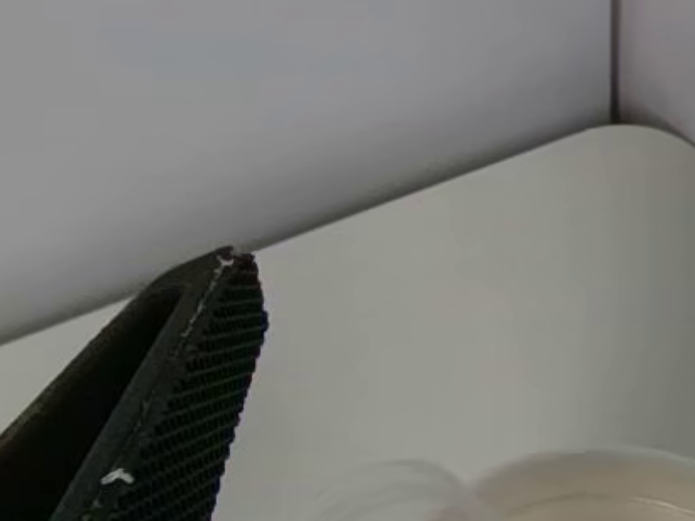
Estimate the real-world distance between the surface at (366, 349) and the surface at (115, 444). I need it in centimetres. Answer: 19.5 centimetres
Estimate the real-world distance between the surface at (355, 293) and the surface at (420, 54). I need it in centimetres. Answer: 6.6 centimetres
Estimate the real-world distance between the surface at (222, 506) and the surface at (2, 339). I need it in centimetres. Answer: 9.0 centimetres
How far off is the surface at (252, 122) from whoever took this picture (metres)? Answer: 0.300 metres
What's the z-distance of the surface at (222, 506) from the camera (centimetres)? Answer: 27.2 centimetres
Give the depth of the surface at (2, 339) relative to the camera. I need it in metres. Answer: 0.325 metres
